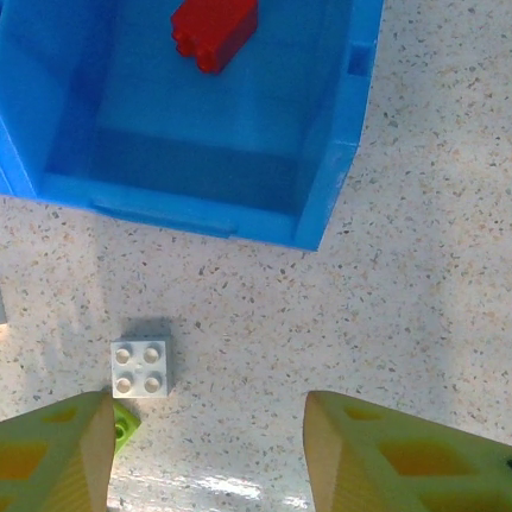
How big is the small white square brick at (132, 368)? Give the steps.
Actual size ≈ 3.3 cm
Edge pixels: (112, 369), (170, 367)
Apparent size = √((170 − 112)² + (369 − 367)²) = 58 px
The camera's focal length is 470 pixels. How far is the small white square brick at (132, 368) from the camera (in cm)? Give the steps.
Distance from the camera = focal length × actual size ÷ apparent size = 470 × 3.3 ÷ 58 = 26.7 cm
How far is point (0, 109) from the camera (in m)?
0.189
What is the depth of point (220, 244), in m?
0.278
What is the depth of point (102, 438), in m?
0.085
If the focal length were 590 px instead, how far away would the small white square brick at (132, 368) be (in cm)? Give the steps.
Distance from the camera = focal length × actual size ÷ apparent size = 590 × 3.3 ÷ 58 = 33.6 cm
